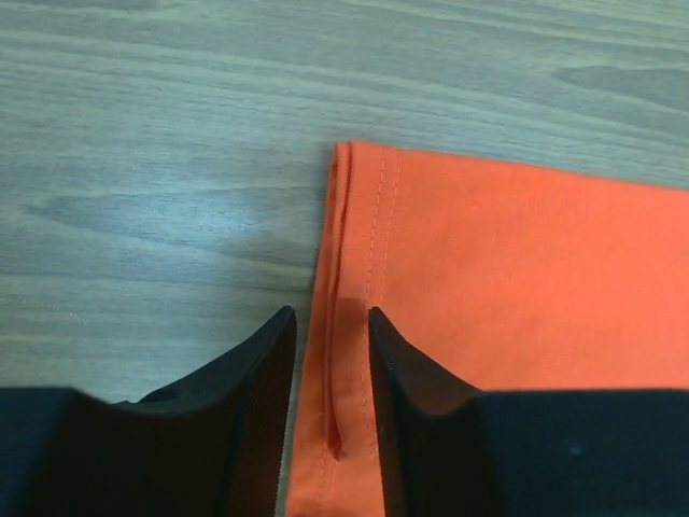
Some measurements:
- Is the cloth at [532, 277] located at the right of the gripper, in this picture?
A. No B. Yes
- B
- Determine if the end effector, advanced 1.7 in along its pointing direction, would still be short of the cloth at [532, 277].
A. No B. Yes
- A
